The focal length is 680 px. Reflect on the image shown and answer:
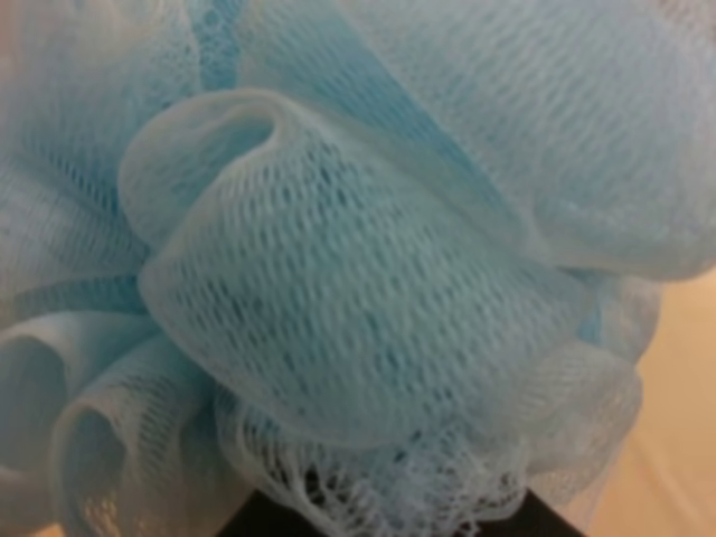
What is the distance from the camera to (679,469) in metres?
0.495

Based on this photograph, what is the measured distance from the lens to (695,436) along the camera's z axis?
515 millimetres

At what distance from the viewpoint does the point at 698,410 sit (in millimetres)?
531
